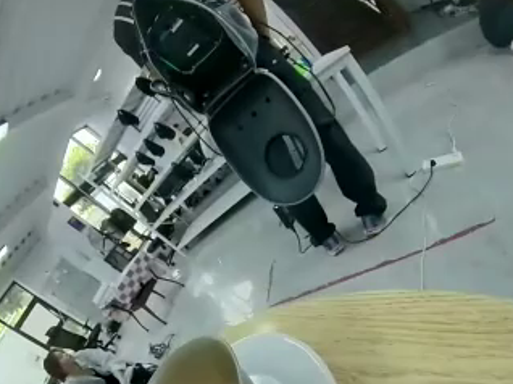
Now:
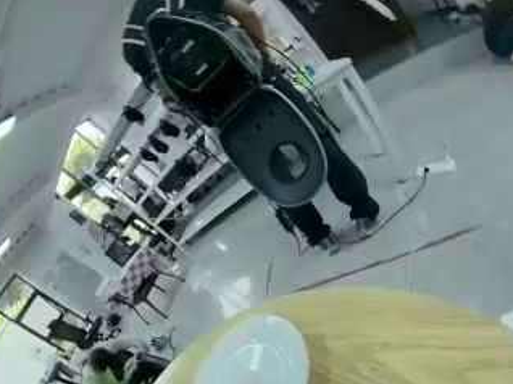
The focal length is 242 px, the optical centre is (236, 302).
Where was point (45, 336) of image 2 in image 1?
[45, 343]
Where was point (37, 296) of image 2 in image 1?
[37, 303]
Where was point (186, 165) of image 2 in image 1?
[183, 169]
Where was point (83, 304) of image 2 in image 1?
[82, 310]
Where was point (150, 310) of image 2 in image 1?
[149, 316]
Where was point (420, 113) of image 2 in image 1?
[421, 107]
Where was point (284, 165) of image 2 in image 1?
[283, 157]
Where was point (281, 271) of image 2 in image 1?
[283, 274]
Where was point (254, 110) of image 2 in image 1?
[248, 96]
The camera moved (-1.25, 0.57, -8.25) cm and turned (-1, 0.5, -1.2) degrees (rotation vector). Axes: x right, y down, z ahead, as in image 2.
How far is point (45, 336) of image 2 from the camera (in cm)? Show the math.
Match in image 1: (45, 343)
Lens distortion: too large to triangulate
Estimated depth ≈ 444.2 cm
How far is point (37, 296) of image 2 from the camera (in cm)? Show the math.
Match in image 1: (37, 303)
Lens distortion: too large to triangulate
Estimated depth ≈ 453.1 cm
